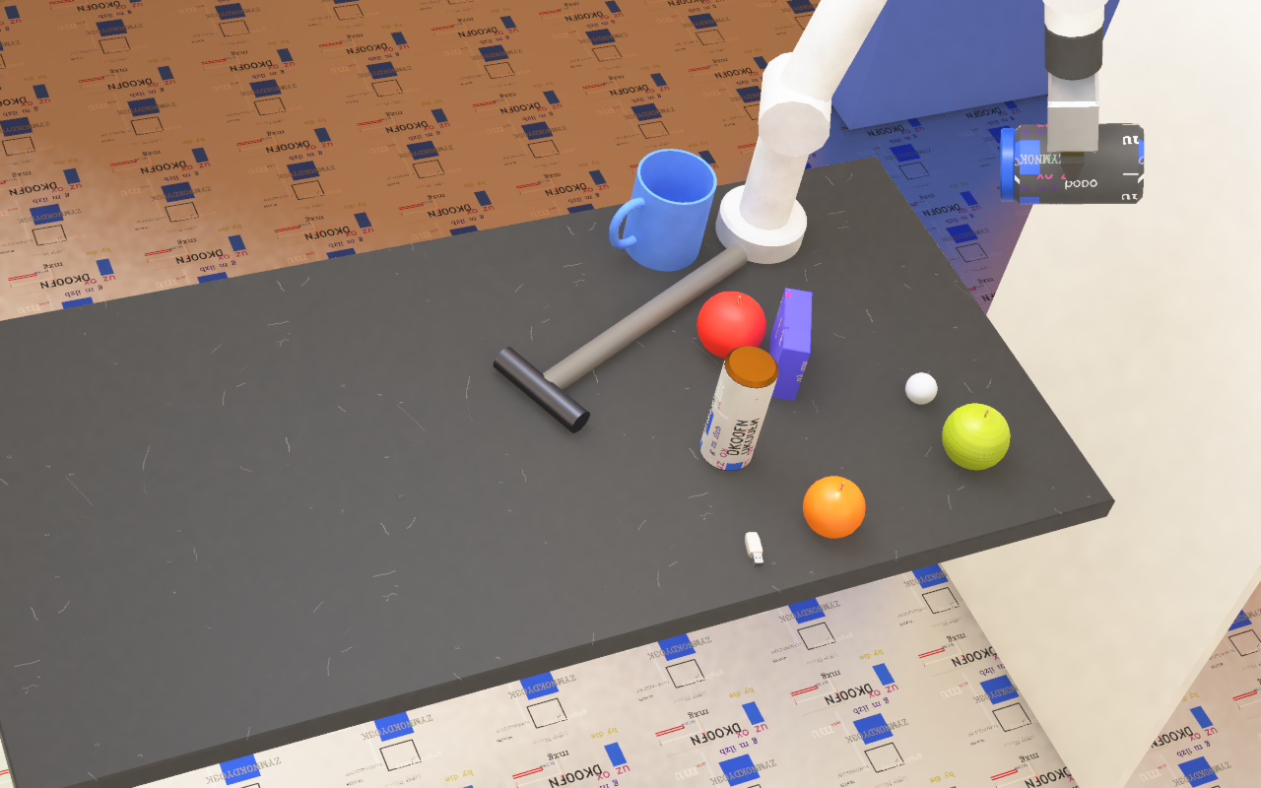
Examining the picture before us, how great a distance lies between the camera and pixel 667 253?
218.3 cm

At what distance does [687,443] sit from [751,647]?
0.878 m

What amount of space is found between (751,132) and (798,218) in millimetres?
1370

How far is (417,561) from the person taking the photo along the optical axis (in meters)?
1.900

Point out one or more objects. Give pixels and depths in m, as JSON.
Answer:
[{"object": "jar", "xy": [1095, 179], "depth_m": 2.100}, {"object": "can", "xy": [739, 408], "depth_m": 1.958}]

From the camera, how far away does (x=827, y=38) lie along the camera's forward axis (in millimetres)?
2024

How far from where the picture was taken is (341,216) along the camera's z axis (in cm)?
328.8

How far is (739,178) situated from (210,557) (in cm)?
180.3

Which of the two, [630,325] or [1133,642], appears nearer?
[630,325]

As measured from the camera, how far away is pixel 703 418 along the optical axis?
2.074m

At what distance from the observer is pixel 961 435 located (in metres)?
2.047

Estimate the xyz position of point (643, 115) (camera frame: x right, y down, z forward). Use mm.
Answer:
(23, -484, 3567)

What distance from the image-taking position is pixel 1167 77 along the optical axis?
91.33 inches

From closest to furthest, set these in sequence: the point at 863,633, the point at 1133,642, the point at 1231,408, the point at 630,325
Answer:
the point at 630,325 → the point at 1231,408 → the point at 1133,642 → the point at 863,633

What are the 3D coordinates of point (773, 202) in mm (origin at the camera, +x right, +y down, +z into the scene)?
(153, -204, 2188)

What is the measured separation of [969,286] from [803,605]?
0.757 metres

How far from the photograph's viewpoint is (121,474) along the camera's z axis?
6.272 feet

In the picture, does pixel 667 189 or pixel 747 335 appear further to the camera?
pixel 667 189
